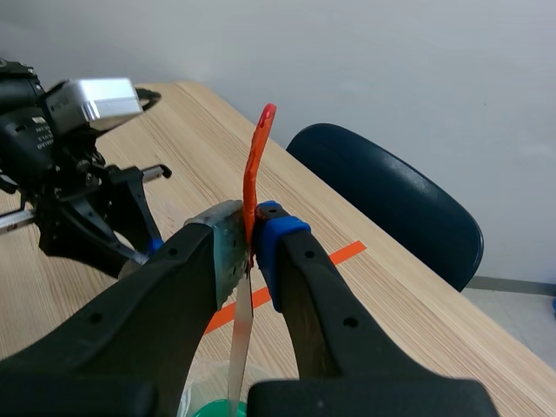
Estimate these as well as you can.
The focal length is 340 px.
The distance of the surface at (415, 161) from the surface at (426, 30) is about 40.3 cm.
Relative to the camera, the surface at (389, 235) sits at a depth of 62.0 cm.
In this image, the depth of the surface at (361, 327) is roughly 6.4 cm.
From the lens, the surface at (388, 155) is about 65.6 cm away.
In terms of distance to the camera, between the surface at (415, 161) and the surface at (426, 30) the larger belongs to the surface at (415, 161).
